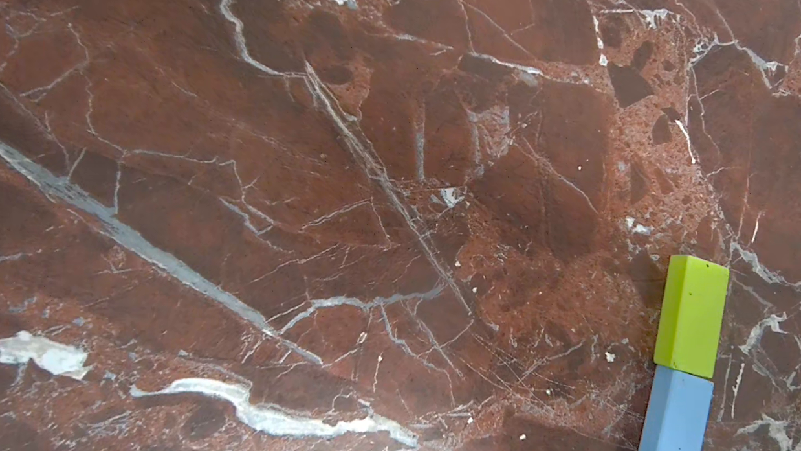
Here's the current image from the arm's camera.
- est. length of the lime green block seen at (697, 280) (cm): 6
- width of the lime green block seen at (697, 280) (cm): 3
- the blue block seen at (671, 440) distance from lens (cm): 24
